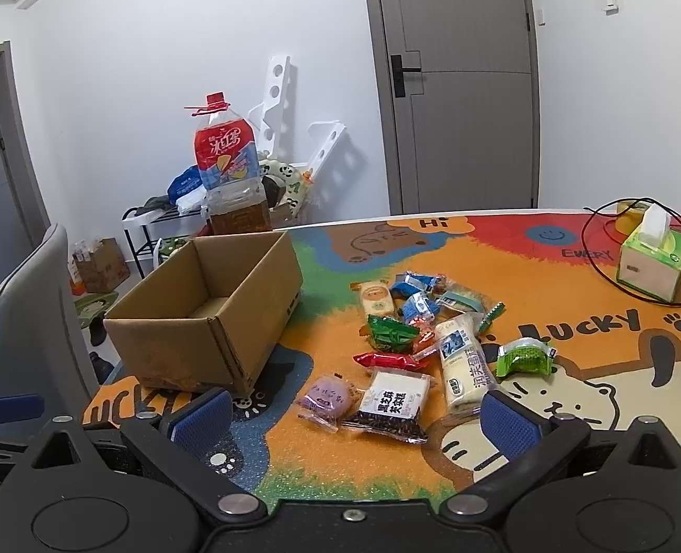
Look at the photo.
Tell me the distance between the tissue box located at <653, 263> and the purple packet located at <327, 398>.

44.3 centimetres

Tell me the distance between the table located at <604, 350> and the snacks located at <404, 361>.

22.5 centimetres

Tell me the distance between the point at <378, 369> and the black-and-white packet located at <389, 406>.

5.4 centimetres

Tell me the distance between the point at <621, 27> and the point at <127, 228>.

259.8 centimetres

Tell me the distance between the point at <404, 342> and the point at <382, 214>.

187.9 centimetres

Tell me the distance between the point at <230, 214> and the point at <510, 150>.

179.5 centimetres

